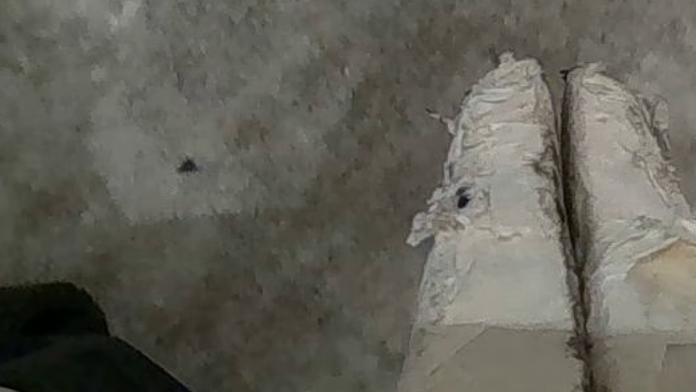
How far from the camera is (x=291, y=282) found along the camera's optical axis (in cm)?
60.3

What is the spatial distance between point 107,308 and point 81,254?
4.2cm

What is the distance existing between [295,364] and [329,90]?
0.616 feet

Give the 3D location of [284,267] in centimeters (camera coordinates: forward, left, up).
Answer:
(60.3, 4.0, -4.8)

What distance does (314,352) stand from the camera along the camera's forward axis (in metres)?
0.604

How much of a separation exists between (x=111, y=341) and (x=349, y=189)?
0.654 ft

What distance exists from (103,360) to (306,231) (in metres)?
0.203

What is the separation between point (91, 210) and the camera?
0.631 m

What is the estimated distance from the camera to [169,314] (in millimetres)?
625

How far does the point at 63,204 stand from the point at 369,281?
0.221 metres

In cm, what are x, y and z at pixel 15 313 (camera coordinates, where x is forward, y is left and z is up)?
(55.7, 19.6, -6.9)

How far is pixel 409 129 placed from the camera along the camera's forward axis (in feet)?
1.883

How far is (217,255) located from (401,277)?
0.127 meters

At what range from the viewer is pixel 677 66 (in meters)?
0.529

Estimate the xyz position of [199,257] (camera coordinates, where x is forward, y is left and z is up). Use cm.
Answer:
(61.6, 9.9, -4.1)

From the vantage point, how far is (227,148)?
60.4 centimetres

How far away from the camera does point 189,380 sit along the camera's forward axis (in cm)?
62.7

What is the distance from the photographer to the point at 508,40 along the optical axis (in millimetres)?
553
